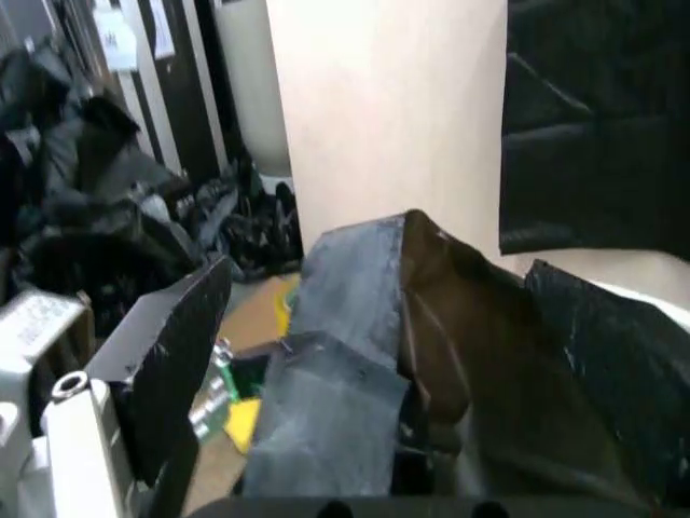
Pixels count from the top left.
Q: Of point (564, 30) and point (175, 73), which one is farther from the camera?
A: I'd go with point (175, 73).
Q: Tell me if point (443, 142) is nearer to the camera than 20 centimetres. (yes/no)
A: No
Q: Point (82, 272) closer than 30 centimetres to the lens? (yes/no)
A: No
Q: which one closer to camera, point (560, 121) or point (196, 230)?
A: Point (560, 121).
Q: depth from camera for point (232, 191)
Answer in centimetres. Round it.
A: Estimated at 109 centimetres.
